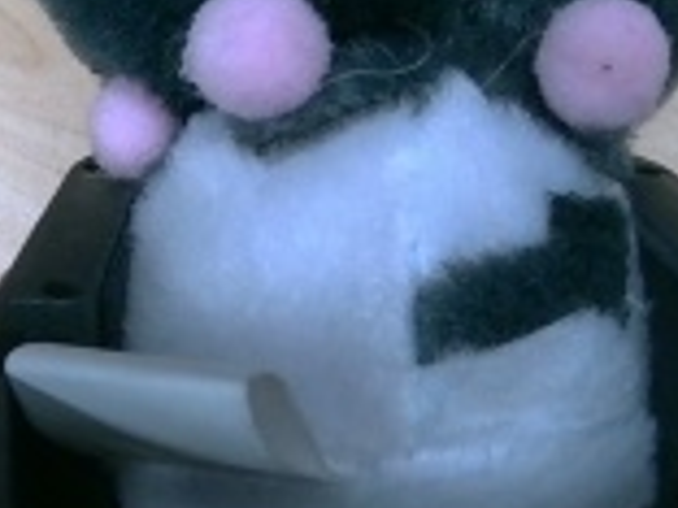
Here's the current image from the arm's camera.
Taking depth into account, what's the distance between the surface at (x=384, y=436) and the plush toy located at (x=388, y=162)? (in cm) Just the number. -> 2.1
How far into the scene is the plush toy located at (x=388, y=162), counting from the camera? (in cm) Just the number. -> 7.5
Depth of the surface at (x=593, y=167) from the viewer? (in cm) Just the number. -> 8.2
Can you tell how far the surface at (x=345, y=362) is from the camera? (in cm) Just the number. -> 7.5
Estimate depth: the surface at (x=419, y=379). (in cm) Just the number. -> 7.5
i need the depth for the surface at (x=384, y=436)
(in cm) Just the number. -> 7.5
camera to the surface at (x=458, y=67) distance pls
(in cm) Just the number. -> 7.6
